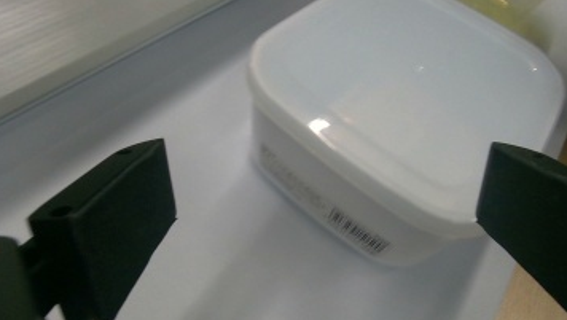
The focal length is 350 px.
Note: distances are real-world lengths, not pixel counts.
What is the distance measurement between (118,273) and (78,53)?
6.15 inches

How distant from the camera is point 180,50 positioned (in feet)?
0.725

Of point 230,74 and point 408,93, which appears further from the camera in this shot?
point 230,74

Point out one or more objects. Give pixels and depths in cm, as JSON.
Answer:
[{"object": "container", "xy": [398, 107], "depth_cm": 12.9}]

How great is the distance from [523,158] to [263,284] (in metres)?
0.111

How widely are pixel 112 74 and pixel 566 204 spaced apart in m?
0.214

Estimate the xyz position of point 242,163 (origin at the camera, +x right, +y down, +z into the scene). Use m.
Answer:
(-0.021, 0.002, 0.182)

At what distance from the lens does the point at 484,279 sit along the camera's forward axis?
0.538 feet

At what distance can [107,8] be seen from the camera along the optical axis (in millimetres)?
210

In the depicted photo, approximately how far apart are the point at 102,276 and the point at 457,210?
0.100m

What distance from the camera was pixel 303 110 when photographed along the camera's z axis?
0.122m

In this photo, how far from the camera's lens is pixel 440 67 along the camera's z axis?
14.6 centimetres

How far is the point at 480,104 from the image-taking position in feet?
0.448

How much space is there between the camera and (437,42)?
15.5 cm

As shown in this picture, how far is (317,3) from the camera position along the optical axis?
0.519 ft

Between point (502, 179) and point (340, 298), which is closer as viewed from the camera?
point (502, 179)

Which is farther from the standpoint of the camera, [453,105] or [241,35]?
[241,35]

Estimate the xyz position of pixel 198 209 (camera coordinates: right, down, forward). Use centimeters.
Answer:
(-4.0, 2.3, 16.5)
